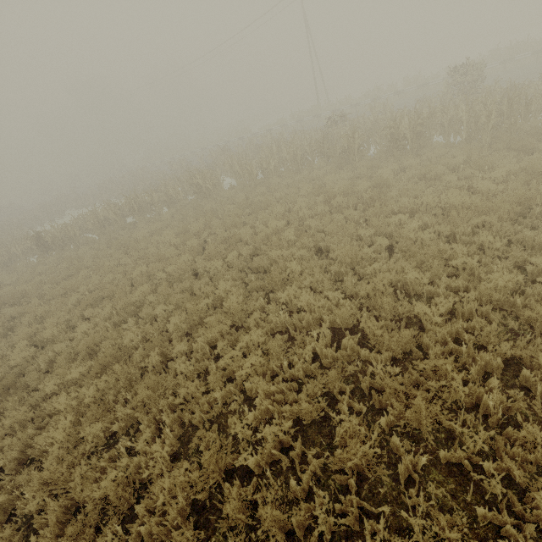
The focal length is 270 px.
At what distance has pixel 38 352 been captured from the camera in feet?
25.8

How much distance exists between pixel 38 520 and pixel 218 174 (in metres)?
18.1

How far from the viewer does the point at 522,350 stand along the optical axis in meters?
3.88

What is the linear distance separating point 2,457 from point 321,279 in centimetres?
753

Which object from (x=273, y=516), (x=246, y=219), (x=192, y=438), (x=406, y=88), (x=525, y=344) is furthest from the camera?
(x=406, y=88)

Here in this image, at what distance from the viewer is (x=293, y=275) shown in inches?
295

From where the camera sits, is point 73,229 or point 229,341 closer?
point 229,341

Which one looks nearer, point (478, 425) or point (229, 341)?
point (478, 425)

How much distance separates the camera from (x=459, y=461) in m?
3.45

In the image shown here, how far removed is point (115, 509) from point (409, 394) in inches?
182

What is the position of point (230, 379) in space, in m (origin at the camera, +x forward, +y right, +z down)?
(5.55, -0.82, 2.23)

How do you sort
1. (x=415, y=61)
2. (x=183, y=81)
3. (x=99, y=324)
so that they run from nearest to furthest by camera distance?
(x=99, y=324)
(x=183, y=81)
(x=415, y=61)

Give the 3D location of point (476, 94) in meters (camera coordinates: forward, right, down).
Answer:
(15.20, 11.52, -9.90)

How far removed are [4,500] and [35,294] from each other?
31.4ft

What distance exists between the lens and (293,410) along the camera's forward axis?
437cm

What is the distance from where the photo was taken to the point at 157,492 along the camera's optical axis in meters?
3.88

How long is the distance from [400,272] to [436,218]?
9.17ft

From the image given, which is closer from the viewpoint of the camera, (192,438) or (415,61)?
(192,438)

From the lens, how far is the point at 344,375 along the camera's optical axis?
4.89 meters

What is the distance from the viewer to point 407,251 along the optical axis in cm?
646

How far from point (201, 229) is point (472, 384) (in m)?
11.0
